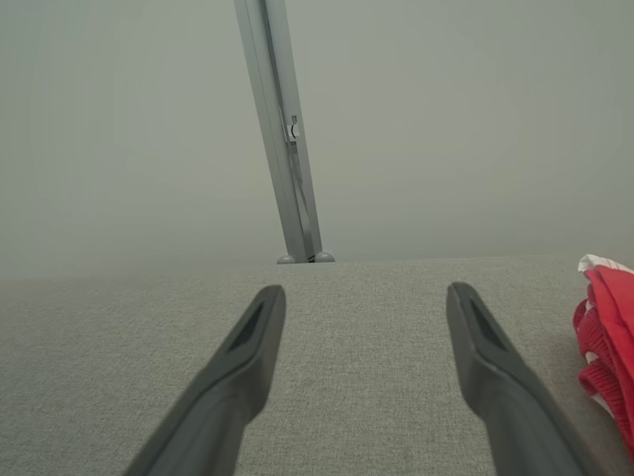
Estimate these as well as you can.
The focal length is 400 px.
1. Determine whether the spot at pixel (172, 179) or the spot at pixel (438, 177) is closer to the camera. Format: JSON
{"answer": "spot at pixel (438, 177)"}
2. Determine whether the spot at pixel (433, 18) or the spot at pixel (509, 469) is closer to the camera. Format: JSON
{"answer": "spot at pixel (509, 469)"}
3. Determine whether the spot at pixel (408, 222) or the spot at pixel (428, 470) is closer to the camera. Format: JSON
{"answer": "spot at pixel (428, 470)"}
